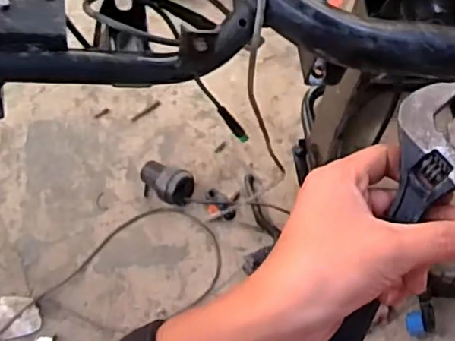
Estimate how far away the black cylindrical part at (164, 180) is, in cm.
81.5
